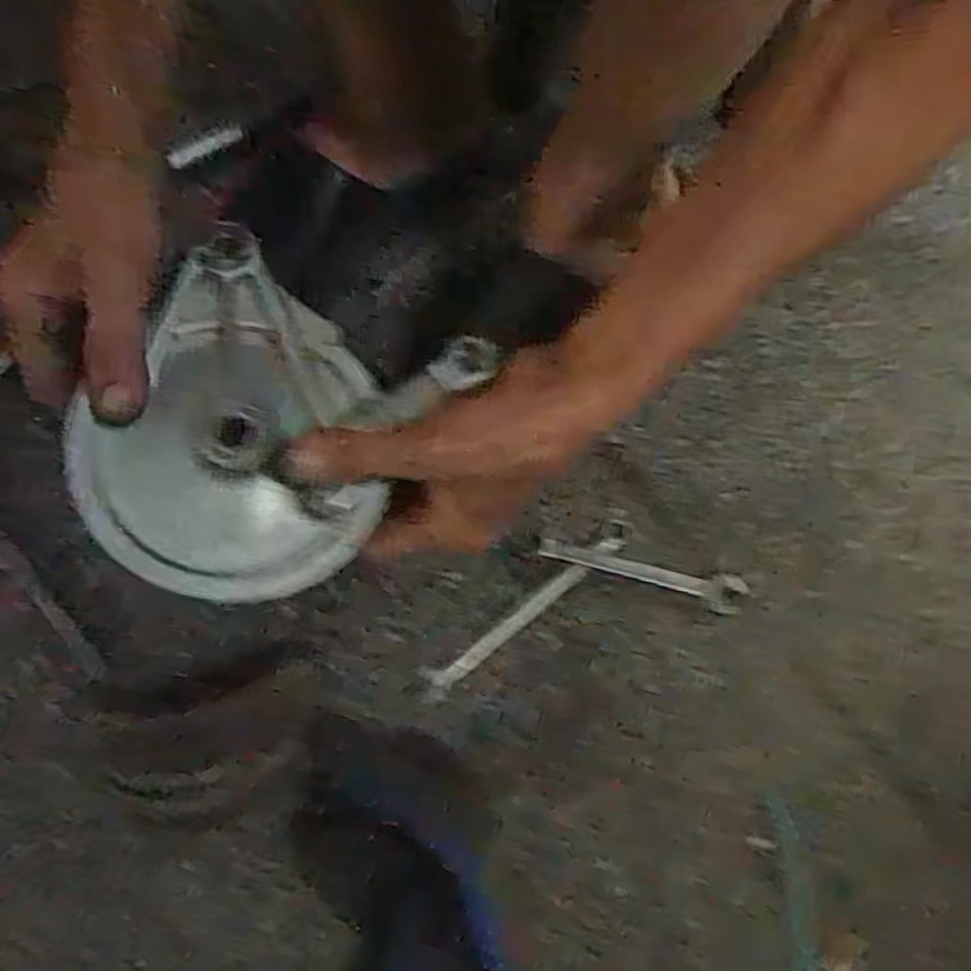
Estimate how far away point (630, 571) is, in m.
0.397
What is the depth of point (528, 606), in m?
0.387
